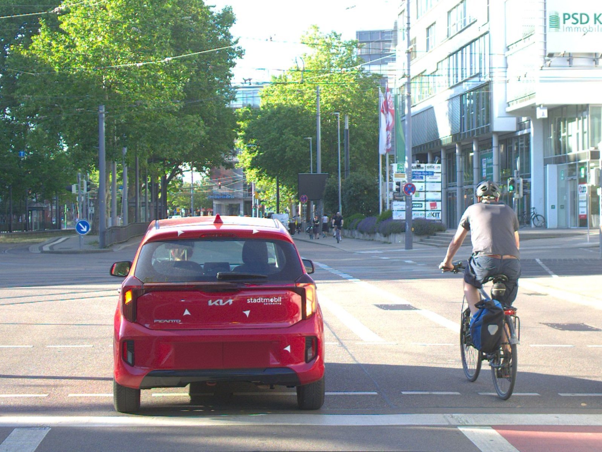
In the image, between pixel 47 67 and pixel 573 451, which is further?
pixel 47 67

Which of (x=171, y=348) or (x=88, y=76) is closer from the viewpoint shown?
(x=171, y=348)

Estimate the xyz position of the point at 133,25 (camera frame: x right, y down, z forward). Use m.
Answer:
(-8.07, -9.61, 62.16)

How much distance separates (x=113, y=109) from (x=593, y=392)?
2042 inches

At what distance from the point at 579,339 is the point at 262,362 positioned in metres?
7.82

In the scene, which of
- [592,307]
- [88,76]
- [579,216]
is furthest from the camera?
[579,216]

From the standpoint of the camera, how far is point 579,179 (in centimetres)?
6985

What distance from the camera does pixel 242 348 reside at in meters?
9.22

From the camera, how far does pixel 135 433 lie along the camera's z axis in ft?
29.7

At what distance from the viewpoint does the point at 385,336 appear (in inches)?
635

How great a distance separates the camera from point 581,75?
215ft

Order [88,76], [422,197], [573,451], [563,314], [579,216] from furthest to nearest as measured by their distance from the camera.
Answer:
[579,216]
[88,76]
[422,197]
[563,314]
[573,451]

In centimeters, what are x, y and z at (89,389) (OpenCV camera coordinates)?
(-183, 140, 1119)

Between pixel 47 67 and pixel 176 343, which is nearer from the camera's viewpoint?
pixel 176 343

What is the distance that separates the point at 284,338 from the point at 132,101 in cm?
5498

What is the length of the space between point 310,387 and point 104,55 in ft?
180

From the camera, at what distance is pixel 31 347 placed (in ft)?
48.1

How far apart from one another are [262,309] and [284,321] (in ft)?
0.60

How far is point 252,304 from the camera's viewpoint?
9.23 meters

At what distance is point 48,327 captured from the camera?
17.1 metres

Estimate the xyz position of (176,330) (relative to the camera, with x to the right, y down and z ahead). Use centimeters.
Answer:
(-89, 74, 922)

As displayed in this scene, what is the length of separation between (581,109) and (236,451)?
6814 cm

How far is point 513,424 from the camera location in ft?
31.2
